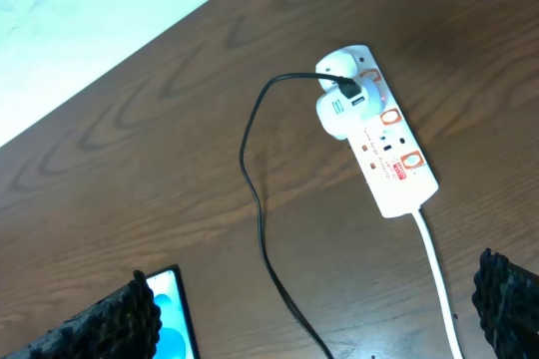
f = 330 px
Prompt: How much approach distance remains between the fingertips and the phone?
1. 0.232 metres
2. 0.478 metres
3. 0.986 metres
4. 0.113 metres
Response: 1

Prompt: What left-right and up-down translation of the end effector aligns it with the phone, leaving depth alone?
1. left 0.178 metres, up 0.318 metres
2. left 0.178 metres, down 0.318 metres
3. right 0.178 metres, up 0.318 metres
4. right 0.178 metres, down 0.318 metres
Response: 2

